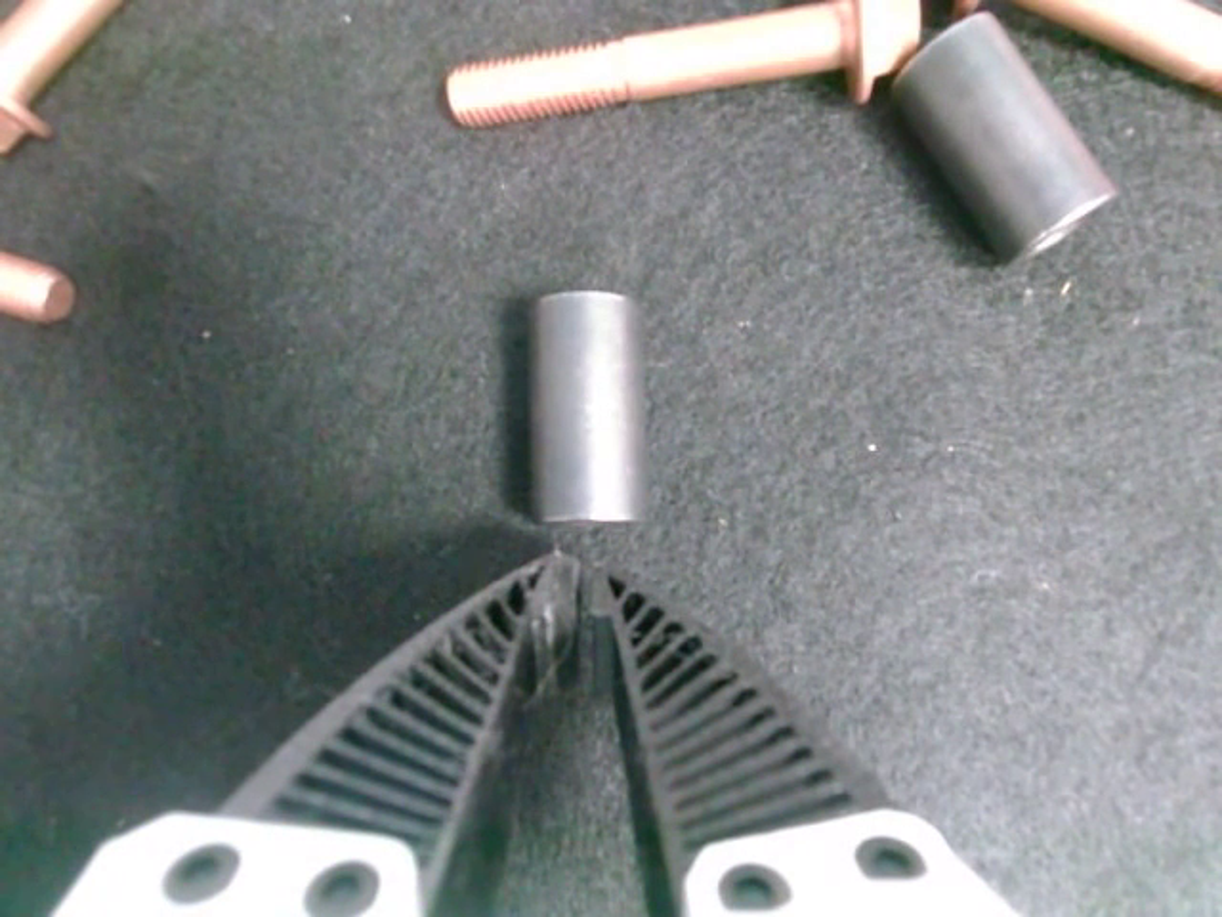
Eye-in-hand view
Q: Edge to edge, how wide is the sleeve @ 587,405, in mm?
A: 18 mm
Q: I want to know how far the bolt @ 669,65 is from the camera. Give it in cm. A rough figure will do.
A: 15 cm
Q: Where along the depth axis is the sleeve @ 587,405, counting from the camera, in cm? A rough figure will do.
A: 13 cm
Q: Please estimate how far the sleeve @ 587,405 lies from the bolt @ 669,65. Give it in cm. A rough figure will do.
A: 6 cm
